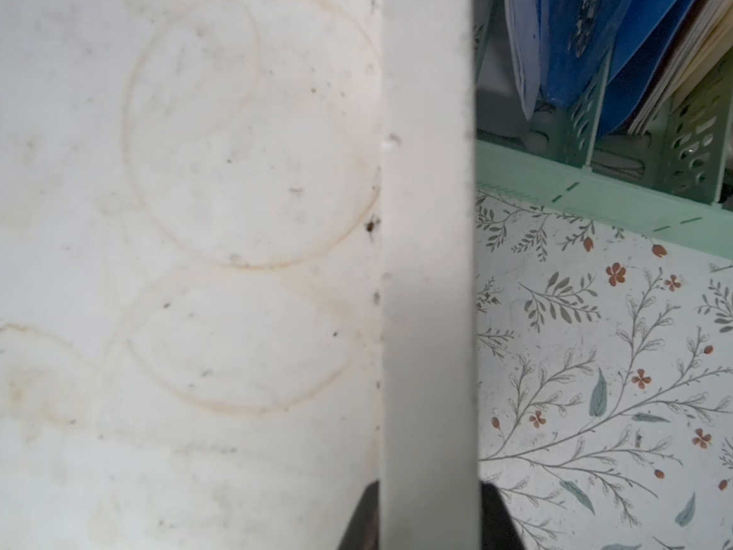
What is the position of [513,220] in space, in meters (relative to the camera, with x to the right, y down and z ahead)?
(0.122, -0.042, 0.336)

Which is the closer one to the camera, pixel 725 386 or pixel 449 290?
pixel 449 290

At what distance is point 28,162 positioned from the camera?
12.2 centimetres

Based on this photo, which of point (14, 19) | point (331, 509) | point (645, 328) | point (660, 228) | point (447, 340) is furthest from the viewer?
point (645, 328)

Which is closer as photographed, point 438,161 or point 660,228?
point 438,161

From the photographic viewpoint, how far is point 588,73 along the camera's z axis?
26.9 centimetres

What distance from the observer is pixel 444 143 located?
0.233ft

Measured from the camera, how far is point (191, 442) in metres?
0.111

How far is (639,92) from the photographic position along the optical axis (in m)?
0.241

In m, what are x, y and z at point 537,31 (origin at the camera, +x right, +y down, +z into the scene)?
(0.100, -0.132, 0.232)

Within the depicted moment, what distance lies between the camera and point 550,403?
322mm

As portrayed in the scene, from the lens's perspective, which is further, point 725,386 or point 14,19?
point 725,386

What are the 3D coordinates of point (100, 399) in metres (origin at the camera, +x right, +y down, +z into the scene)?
(-0.062, 0.028, 0.116)

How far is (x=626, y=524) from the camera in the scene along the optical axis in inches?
12.07

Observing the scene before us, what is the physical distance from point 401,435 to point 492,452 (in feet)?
0.970

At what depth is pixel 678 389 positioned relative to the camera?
0.305 m

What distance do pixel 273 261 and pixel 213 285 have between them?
0.015 meters

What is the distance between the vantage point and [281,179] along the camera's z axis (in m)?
0.109

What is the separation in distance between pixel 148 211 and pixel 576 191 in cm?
25.3

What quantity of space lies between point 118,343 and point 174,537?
4.5 cm

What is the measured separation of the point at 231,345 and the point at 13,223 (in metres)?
0.061

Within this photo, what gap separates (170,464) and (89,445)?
0.020 m

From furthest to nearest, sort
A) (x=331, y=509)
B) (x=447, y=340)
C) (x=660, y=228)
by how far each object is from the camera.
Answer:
1. (x=660, y=228)
2. (x=331, y=509)
3. (x=447, y=340)
